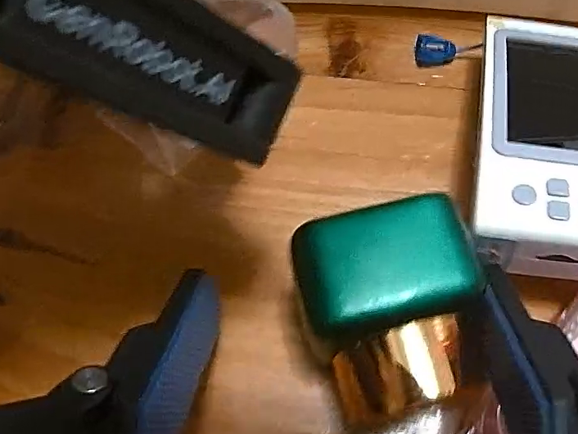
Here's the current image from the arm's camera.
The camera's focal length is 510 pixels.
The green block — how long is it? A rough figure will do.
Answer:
36 mm
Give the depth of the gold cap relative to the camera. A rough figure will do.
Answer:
91 mm
